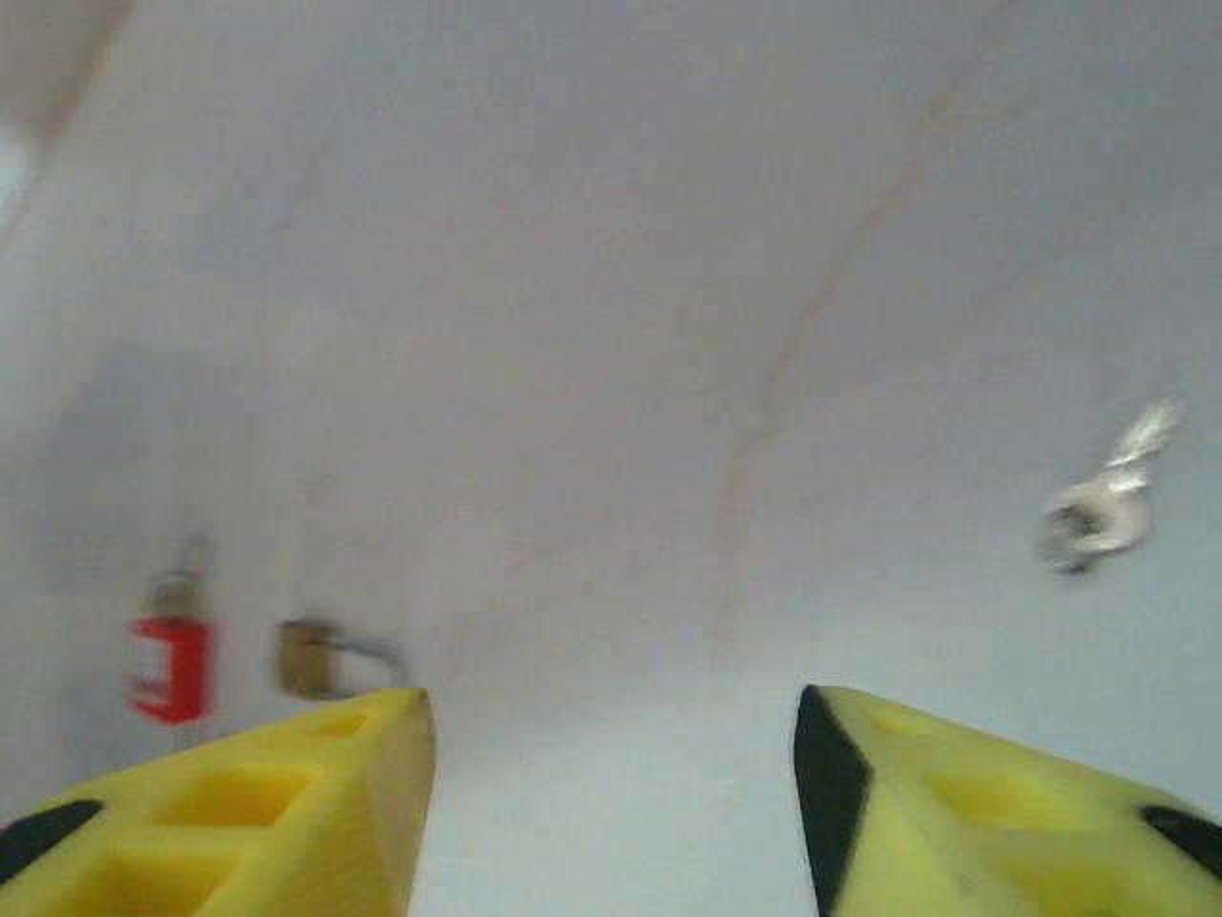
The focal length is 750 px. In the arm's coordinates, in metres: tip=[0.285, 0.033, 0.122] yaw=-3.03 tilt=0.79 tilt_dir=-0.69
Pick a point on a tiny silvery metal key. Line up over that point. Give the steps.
Tiny silvery metal key: pixel (1096, 516)
Going straight down, the gripper lands at: (878, 622)
Gap right in the image ≈ 0.047 m
Gap up in the image ≈ 0.026 m
Image right, in the arm's axes = (cos(yaw), sin(yaw)) = (cos(-3.03), sin(-3.03)) = (-0.994, -0.111)
Image up, in the arm's axes = (-sin(yaw), cos(yaw)) = (0.111, -0.994)
Move = gap right × image right + gap up × image up = 0.047 × (-0.994, -0.111) + 0.026 × (0.111, -0.994) = (-0.044, -0.031) m
Goal = tip + move = (0.285, 0.033) + (-0.044, -0.031) = (0.241, 0.002) m
Distance to move = √((-0.044)² + (-0.031)²) = 0.054 m
Lined up before moving (within 0.02 m)? 0.054 ≥ 0.02, so no
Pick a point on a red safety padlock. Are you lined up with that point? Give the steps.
Red safety padlock: pixel (172, 639)
Going straight down, the gripper lands at: (878, 622)
Gap right in the image ≈ -0.322 m
Gap up in the image ≈ -0.035 m
Image right, in the arm's axes = (cos(yaw), sin(yaw)) = (cos(-3.03), sin(-3.03)) = (-0.994, -0.111)
Image up, in the arm's axes = (-sin(yaw), cos(yaw)) = (0.111, -0.994)
Move = gap right × image right + gap up × image up = -0.322 × (-0.994, -0.111) + (-0.035) × (0.111, -0.994) = (0.316, 0.071) m
Goal = tip + move = (0.285, 0.033) + (0.316, 0.071) = (0.601, 0.104) m
Distance to move = √(0.316² + 0.071²) = 0.324 m
Lined up (within 0.02 m)? 0.324 ≥ 0.02, so no
